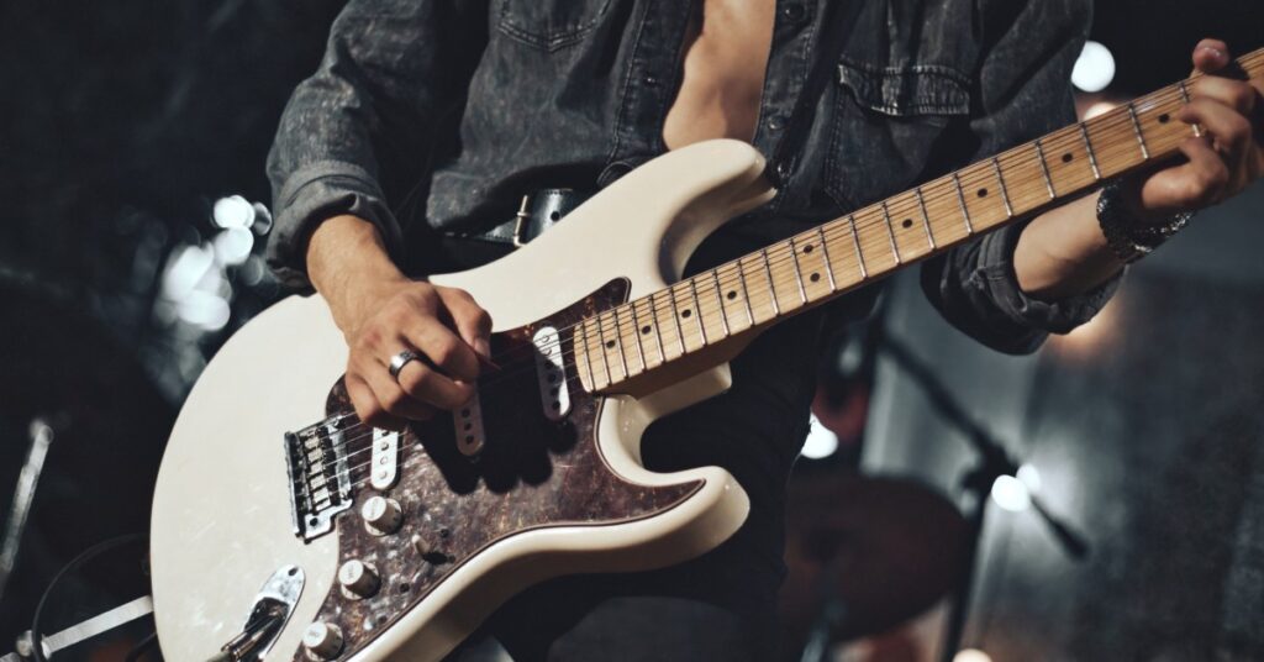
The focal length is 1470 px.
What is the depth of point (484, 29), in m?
1.283
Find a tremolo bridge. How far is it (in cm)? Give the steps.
Pixel: (319, 474)
Endpoints: (310, 540), (328, 418)
Size in pixels = √((328 − 310)² + (540 − 418)²) = 123 px
True size ≈ 8.8 cm
Depth = focal length × true size / size in pixels = 1470 × 8.8 / 123 = 105.2 cm
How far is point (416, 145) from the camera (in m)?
1.281
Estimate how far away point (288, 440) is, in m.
1.088
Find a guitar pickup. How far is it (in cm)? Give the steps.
Pixel: (551, 373)
Endpoints: (544, 326), (558, 420)
Size in pixels = √((558 − 544)² + (420 − 326)²) = 95 px
True size ≈ 6.6 cm
Depth = focal length × true size / size in pixels = 1470 × 6.6 / 95 = 102.1 cm
